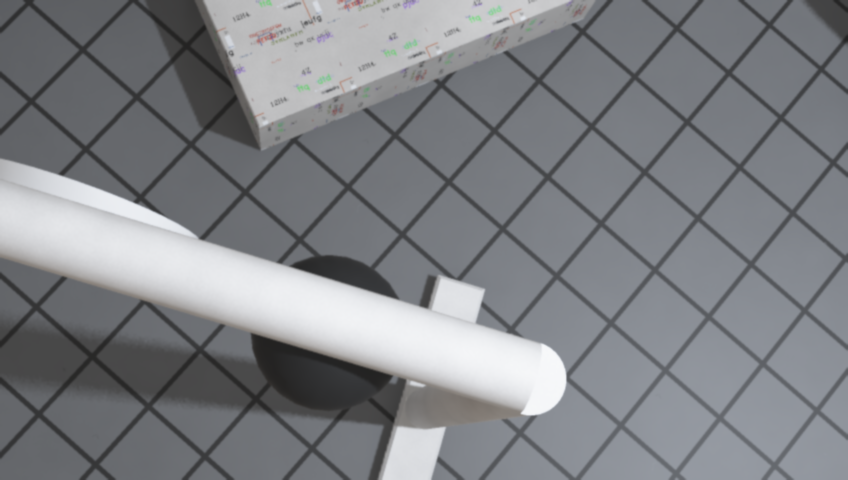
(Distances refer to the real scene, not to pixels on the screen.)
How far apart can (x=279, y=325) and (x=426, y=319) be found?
4.8 centimetres

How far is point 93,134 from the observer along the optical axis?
0.755m

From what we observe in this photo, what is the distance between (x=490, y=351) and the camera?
15.97 inches

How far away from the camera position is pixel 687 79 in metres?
0.803

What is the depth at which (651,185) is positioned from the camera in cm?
78.8

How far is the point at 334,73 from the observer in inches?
28.27

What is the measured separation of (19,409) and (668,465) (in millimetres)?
391

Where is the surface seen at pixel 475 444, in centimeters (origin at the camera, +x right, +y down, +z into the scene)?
(3.1, 12.4, 74.9)

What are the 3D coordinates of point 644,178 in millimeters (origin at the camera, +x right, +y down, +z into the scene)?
(141, -39, 789)

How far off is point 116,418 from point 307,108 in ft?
0.705

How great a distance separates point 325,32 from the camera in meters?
0.722

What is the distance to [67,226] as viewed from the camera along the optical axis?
1.304 feet

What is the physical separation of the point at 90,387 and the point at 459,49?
297 millimetres

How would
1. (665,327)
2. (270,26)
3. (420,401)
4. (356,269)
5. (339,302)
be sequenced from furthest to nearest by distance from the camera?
(665,327), (270,26), (420,401), (356,269), (339,302)

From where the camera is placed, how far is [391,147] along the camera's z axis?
0.774 metres

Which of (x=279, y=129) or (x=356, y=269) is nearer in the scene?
(x=356, y=269)

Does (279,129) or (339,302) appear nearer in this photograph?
(339,302)

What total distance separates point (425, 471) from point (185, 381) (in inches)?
6.01

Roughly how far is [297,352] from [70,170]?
14.84 inches

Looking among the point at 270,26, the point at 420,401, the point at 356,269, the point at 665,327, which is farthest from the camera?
the point at 665,327

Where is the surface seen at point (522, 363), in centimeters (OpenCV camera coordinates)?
(3.2, 4.1, 40.6)

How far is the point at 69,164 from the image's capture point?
2.463ft

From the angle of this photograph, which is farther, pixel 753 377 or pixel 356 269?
pixel 753 377
